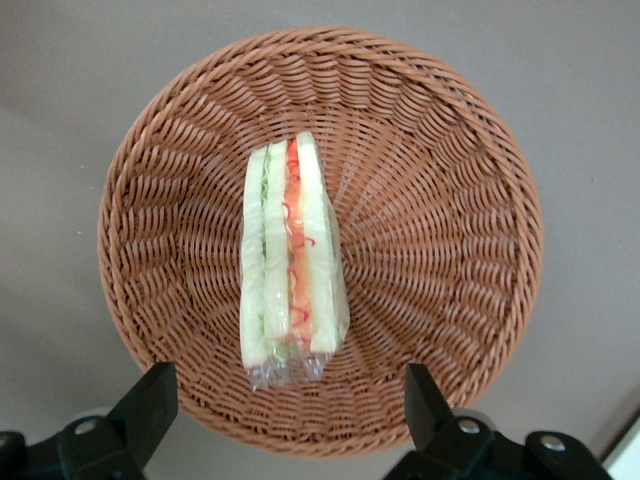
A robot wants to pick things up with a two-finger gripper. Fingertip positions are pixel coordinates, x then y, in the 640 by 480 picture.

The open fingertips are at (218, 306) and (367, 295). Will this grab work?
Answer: Yes

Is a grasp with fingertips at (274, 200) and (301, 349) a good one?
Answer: No

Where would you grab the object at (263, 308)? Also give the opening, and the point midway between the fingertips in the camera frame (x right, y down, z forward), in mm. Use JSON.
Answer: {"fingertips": [[220, 284], [357, 262]], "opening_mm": 77, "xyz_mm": [-19, 16, 213]}

